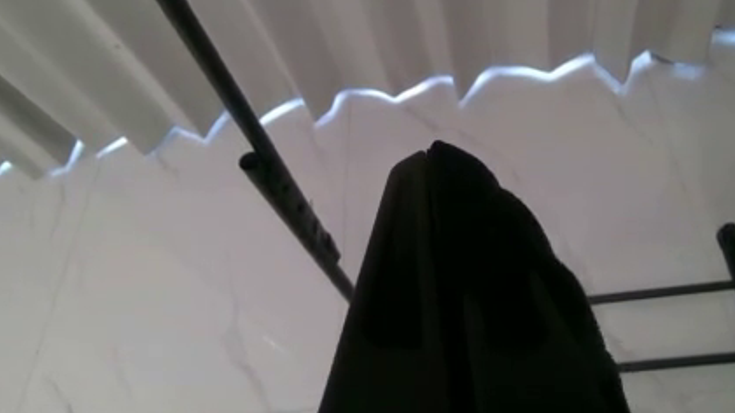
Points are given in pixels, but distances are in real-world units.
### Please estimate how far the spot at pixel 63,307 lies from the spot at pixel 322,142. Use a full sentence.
The spot at pixel 63,307 and the spot at pixel 322,142 sit about 0.80 m from each other.

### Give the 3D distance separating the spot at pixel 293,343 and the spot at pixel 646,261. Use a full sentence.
The Euclidean distance from the spot at pixel 293,343 to the spot at pixel 646,261 measures 0.79 m.

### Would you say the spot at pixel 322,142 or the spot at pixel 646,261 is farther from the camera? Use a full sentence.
Comparing the spot at pixel 646,261 and the spot at pixel 322,142, the more distant object is the spot at pixel 322,142.

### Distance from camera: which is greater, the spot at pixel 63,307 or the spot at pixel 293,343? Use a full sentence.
Of the spot at pixel 63,307 and the spot at pixel 293,343, the one sitting further away is the spot at pixel 63,307.

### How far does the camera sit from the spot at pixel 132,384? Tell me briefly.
The depth of the spot at pixel 132,384 is 1.34 m.

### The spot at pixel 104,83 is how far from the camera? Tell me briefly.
The spot at pixel 104,83 sits 1.53 m from the camera.

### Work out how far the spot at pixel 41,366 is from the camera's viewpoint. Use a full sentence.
The camera is separated from the spot at pixel 41,366 by 1.42 m.

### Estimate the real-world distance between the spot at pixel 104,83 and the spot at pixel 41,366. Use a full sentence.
Between the spot at pixel 104,83 and the spot at pixel 41,366, the distance is 0.74 m.

